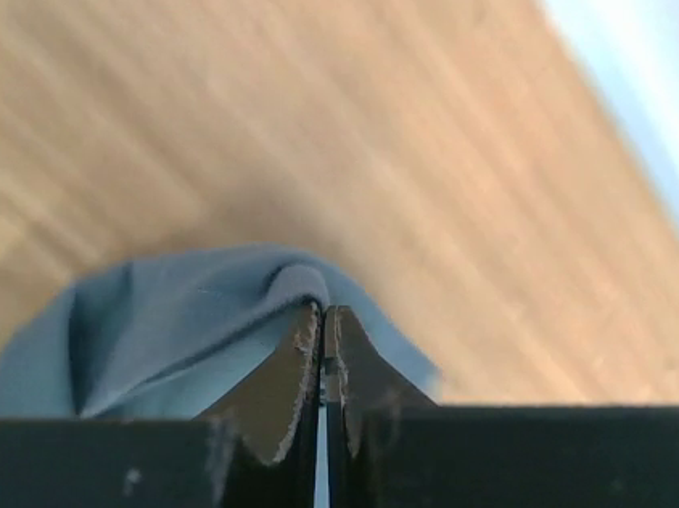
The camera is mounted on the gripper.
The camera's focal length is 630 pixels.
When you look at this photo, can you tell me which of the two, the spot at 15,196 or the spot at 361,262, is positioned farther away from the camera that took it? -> the spot at 361,262
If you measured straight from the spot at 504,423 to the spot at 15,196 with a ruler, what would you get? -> 19.6 cm
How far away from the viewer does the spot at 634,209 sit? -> 32.8 cm
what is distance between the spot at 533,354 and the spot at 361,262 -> 11.0 cm
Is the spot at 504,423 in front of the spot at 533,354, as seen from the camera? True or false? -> true
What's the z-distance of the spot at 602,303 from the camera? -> 32.6 cm
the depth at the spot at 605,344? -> 33.2 cm
